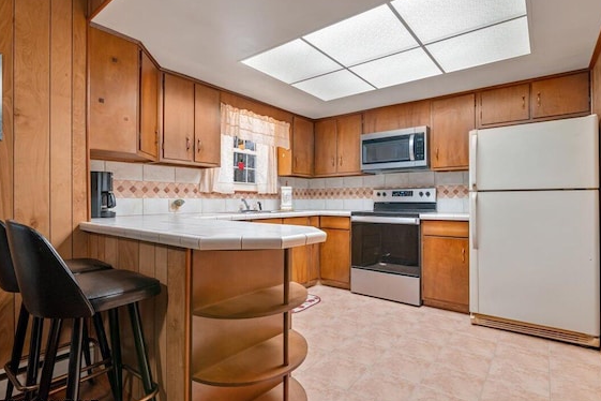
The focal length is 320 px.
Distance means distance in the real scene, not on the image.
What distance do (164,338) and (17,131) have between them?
4.65 feet

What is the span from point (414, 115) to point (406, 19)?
1.72 m

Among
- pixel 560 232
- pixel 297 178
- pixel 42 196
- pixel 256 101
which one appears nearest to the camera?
pixel 42 196

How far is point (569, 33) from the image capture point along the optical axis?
205 centimetres

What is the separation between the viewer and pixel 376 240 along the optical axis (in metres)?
3.51

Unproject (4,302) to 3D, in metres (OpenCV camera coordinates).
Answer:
(-1.57, 0.54, 1.75)

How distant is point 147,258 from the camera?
4.98 ft

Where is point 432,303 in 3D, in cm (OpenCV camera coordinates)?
(129, 101, 316)

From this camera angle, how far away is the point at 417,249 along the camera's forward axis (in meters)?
3.21

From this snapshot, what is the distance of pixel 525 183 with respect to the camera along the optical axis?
250 cm

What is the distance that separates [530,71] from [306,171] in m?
2.55

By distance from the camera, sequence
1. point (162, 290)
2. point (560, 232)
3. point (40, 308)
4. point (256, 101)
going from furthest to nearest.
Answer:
point (256, 101) > point (560, 232) > point (162, 290) > point (40, 308)

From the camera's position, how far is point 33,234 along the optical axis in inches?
42.8

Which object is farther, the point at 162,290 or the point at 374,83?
the point at 374,83

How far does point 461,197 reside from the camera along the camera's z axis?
11.5ft

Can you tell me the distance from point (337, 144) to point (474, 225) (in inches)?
78.4

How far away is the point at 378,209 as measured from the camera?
13.1ft

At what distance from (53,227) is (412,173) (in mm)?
3398

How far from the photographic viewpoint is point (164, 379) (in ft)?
4.60

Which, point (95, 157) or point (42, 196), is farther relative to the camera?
point (95, 157)

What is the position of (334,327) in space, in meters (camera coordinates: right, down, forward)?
(0.28, 1.05, 2.68)

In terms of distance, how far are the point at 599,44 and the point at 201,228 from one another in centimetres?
284

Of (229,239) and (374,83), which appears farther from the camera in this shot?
(374,83)
